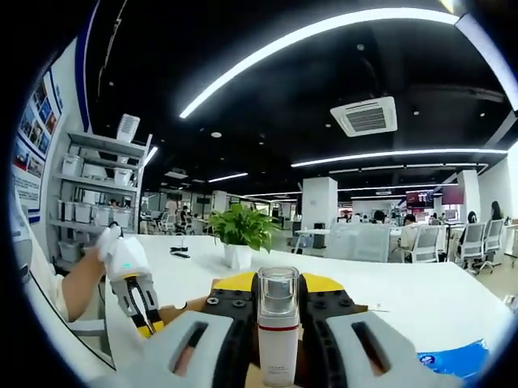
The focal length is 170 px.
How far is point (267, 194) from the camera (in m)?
5.184
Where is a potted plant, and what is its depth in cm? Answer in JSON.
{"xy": [241, 228], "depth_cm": 78.6}
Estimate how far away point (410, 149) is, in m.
2.887
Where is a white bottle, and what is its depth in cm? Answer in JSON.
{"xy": [278, 309], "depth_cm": 8.8}
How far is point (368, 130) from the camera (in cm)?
239.5
